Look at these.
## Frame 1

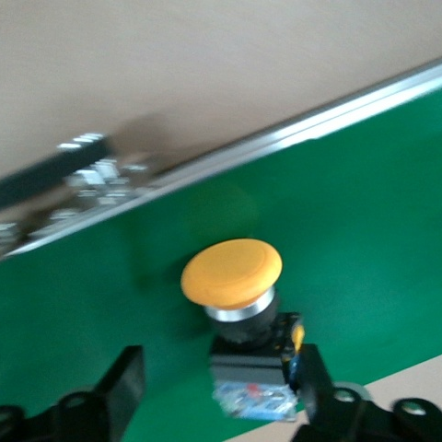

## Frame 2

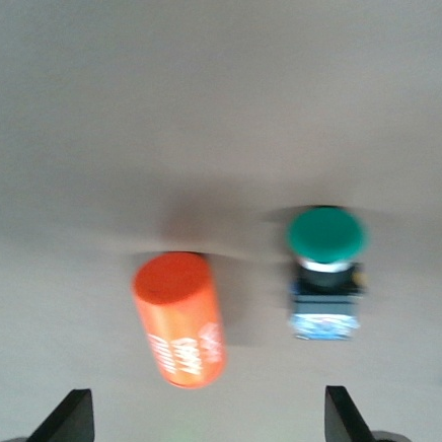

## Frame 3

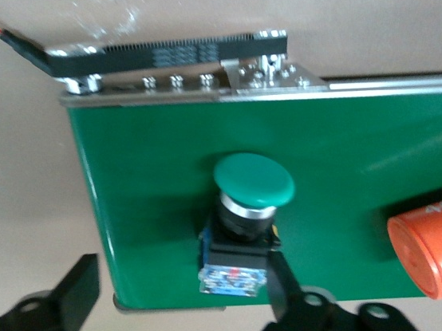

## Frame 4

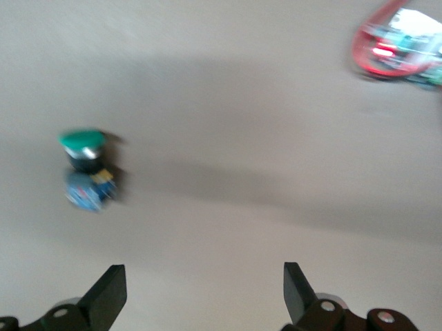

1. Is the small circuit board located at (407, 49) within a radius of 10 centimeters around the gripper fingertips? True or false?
false
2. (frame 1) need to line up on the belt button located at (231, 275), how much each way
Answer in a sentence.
I'd say 0.5 centimeters to the right and 4.5 centimeters up.
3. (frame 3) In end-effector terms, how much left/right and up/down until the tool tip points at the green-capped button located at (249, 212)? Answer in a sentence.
You'd go 3.3 centimeters to the right and 3.0 centimeters up.
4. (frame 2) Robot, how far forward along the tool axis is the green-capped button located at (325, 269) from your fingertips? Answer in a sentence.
The green-capped button located at (325, 269) is 3.6 centimeters ahead.
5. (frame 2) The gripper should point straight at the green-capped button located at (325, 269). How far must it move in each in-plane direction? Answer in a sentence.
Jog 5.4 centimeters to the right and 4.9 centimeters up.
